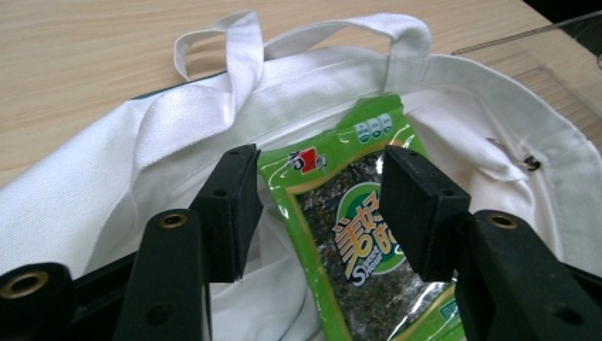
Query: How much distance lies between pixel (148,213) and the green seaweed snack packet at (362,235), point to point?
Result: 10.8cm
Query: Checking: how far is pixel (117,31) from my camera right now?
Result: 29.1cm
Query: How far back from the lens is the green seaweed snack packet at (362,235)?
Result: 16.9cm
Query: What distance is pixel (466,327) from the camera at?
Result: 7.1cm
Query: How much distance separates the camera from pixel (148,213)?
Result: 13.7cm
